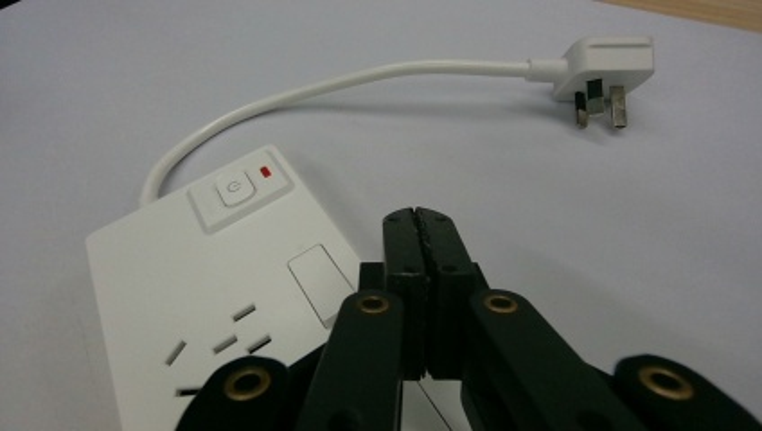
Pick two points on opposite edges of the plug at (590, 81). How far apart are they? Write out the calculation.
Physical span ≈ 3.4 cm
Edges: (590, 38), (590, 115)
Apparent span = 115 - 38 = 77 px
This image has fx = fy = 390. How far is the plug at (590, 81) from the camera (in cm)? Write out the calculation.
Depth = focal length · physical span / apparent span = 390 · 3.4 / 77 = 17.2 cm
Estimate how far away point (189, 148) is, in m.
0.209
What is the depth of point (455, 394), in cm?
9.5
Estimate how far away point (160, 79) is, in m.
0.259
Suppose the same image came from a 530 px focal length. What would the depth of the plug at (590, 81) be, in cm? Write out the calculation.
Depth = focal length · physical span / apparent span = 530 · 3.4 / 77 = 23.4 cm
